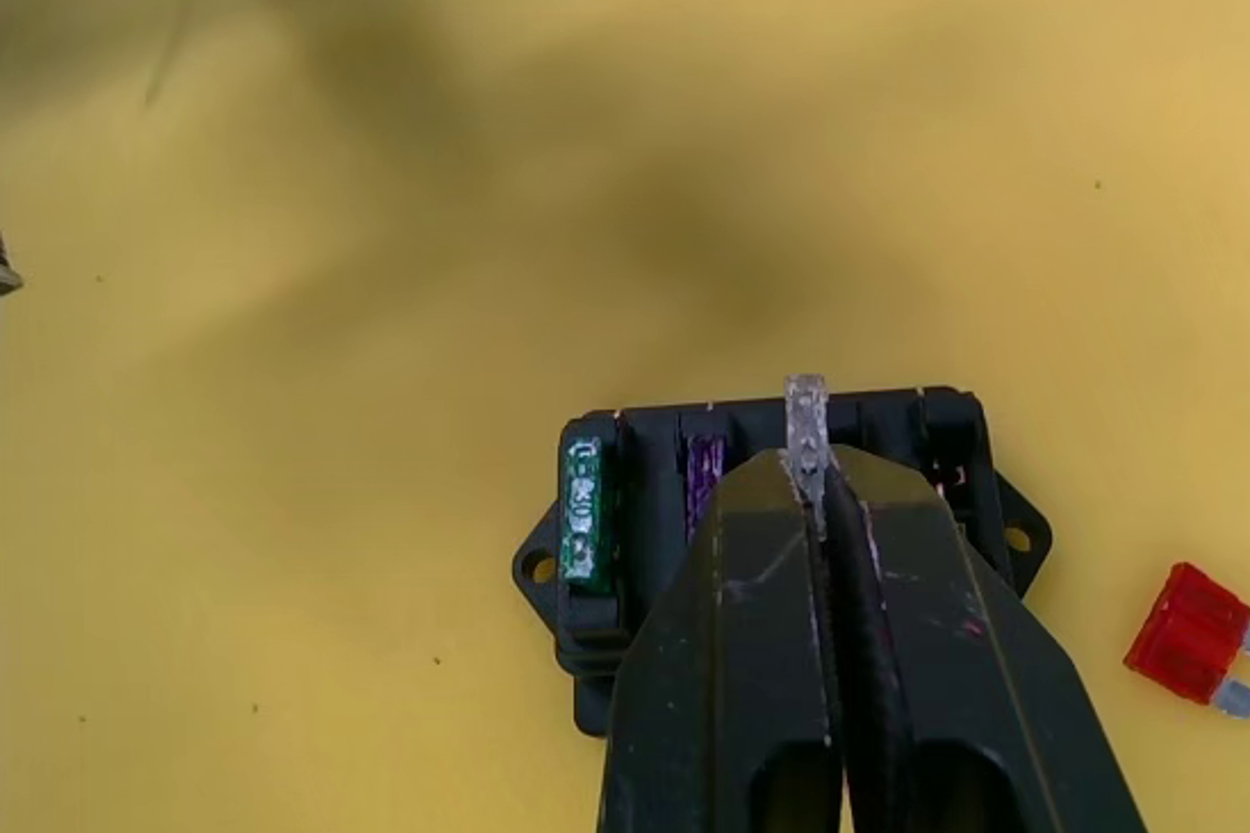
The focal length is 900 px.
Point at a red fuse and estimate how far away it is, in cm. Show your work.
Position in the image: (1196, 636)
Edge pixels: (1184, 696), (1237, 596)
Size in the image = √((1237 - 1184)² + (696 - 596)²) = 113 px
Physical size ≈ 1.8 cm
Depth = focal length × physical size / size in the image = 900 × 1.8 / 113 = 14.3 cm
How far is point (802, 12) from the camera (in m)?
0.187
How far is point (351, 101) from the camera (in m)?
0.182
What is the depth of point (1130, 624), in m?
0.142
